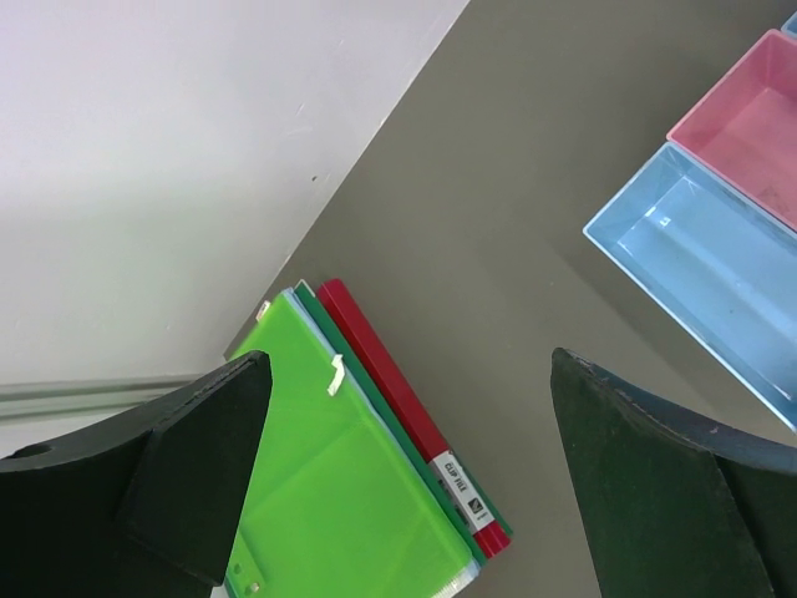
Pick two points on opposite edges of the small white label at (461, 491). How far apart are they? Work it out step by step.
Physical span ≈ 7.1 cm
Opposite edges: (439, 455), (484, 527)
Span in pixels = √((484 - 439)² + (527 - 455)²) = 85 px
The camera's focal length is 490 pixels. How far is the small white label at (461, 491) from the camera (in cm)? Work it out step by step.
Distance from the camera = focal length × physical span / span in pixels = 490 × 7.1 / 85 = 40.9 cm
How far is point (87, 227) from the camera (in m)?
0.424
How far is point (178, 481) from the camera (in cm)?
9.2
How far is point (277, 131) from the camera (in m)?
0.462
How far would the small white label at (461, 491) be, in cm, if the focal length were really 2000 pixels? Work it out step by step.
Distance from the camera = focal length × physical span / span in pixels = 2000 × 7.1 / 85 = 167.1 cm
